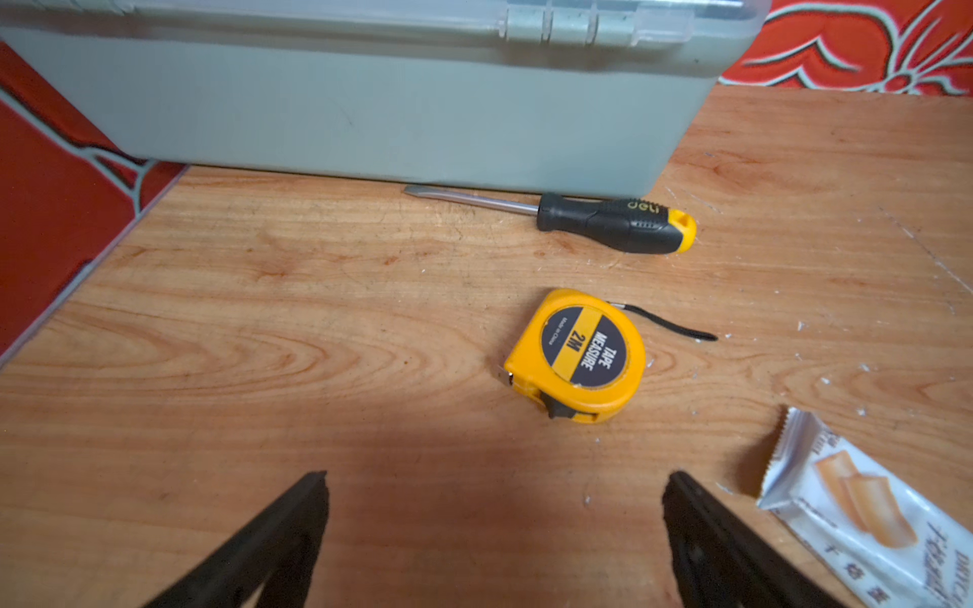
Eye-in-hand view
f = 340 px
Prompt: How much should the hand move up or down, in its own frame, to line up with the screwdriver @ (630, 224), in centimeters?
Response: The TCP, moving up or down in the gripper frame to center on the screwdriver @ (630, 224), needs to go 2.9 cm up.

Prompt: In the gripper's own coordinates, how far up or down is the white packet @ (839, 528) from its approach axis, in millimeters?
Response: In the tool frame, the vertical correction needed to align with the white packet @ (839, 528) is 47 mm down.

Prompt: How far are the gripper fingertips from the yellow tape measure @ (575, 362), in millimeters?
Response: That's about 79 mm.

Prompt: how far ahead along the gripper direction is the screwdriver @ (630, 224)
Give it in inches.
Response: 5.6 in more.

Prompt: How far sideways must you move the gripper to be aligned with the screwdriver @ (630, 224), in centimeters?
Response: 8.5 cm right to line up with the screwdriver @ (630, 224).

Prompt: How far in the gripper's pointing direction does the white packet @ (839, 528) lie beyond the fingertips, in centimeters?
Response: 1.6 cm ahead.

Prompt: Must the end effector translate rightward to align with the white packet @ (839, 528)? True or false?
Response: True.

